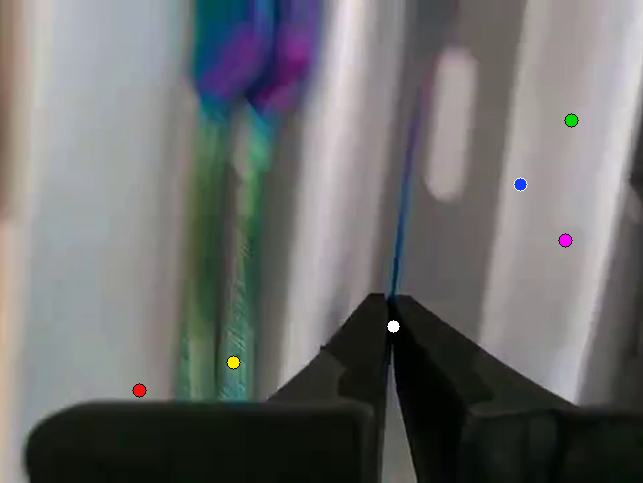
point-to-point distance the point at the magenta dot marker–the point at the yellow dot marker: 0.10 m
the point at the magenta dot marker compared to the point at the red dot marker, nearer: The point at the magenta dot marker
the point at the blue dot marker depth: 0.11 m
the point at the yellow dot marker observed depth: 0.12 m
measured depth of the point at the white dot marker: 0.09 m
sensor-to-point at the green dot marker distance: 0.11 m
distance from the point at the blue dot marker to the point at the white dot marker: 0.05 m
